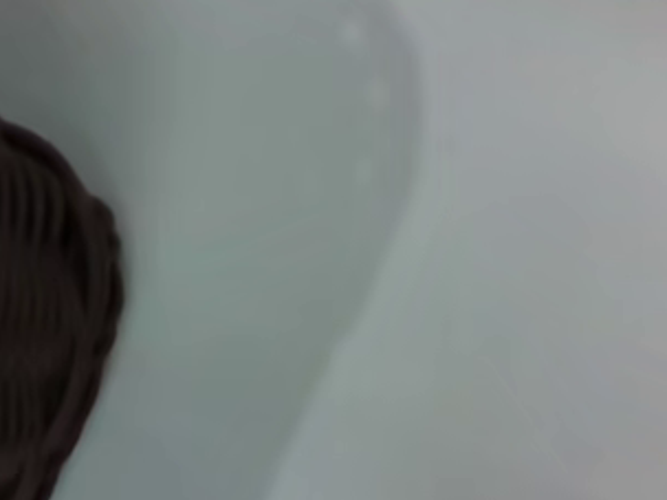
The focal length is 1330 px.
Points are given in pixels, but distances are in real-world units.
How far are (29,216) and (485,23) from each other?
8.7 cm

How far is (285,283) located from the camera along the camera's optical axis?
9.63 inches

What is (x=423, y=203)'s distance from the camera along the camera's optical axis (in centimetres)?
23.8

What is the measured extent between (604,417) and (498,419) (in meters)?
0.017

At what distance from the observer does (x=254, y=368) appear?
9.62 inches

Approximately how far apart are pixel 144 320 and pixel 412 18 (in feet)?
0.245

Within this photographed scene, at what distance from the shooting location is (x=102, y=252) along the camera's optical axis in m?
0.239

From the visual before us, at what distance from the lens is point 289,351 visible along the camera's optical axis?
24.3cm

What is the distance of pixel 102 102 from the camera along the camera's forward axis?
263 millimetres

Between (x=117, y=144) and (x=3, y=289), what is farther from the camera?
(x=117, y=144)

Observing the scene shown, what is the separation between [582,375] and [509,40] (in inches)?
2.33

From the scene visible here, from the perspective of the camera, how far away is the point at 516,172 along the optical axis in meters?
0.233

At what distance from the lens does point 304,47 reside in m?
0.250

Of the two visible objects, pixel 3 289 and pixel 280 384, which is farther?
pixel 280 384

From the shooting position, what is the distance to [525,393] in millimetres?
227

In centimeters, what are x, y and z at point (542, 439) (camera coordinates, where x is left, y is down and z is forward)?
(-3.5, 3.2, 22.5)

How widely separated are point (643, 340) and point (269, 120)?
0.257ft

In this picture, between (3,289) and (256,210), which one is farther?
(256,210)

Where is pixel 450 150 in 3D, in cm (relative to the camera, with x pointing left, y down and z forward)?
(-2.0, -1.7, 23.8)

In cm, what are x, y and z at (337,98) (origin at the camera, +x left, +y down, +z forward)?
(-0.1, -2.8, 24.6)

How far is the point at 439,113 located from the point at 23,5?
0.304 ft
